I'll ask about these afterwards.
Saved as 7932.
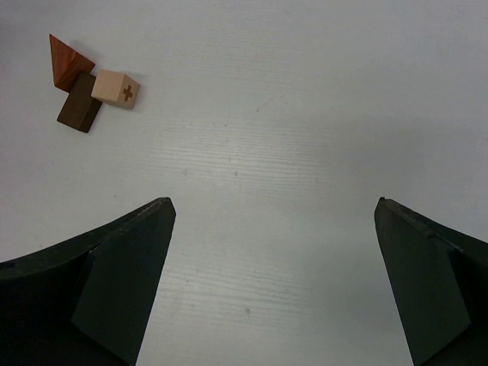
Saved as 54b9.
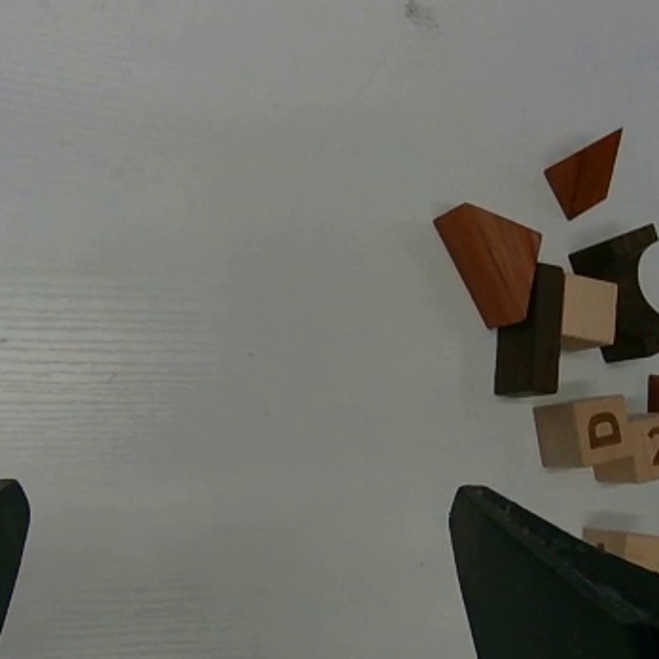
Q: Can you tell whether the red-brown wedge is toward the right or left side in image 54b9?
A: Right.
